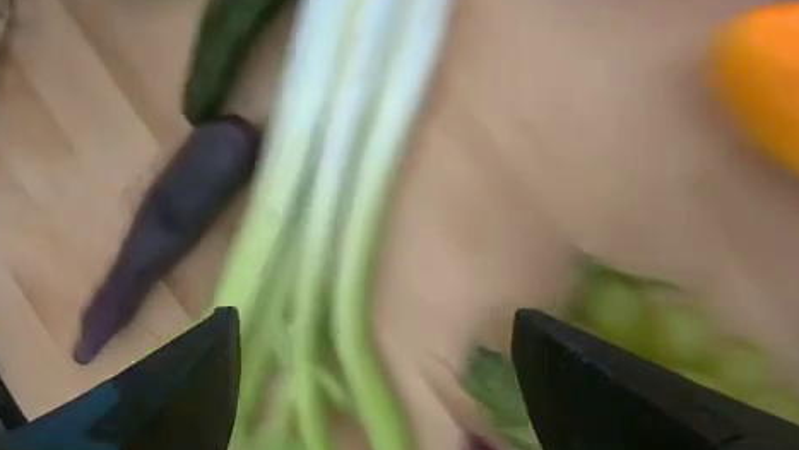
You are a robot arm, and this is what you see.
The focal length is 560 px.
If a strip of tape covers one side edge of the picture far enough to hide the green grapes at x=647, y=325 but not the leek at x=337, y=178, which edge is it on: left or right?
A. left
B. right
B
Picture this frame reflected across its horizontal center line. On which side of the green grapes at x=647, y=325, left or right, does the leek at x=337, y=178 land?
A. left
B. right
A
